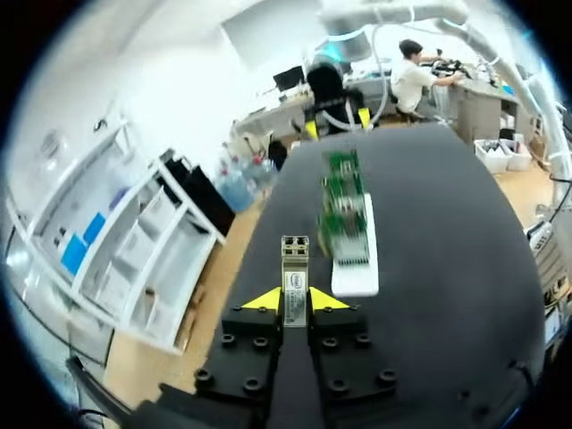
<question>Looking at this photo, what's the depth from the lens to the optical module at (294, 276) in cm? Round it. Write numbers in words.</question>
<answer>Ten centimetres</answer>
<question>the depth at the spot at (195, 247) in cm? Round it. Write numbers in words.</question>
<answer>One hundred sixty centimetres</answer>
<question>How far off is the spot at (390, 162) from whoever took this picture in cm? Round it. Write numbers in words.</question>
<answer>Forty-eight centimetres</answer>
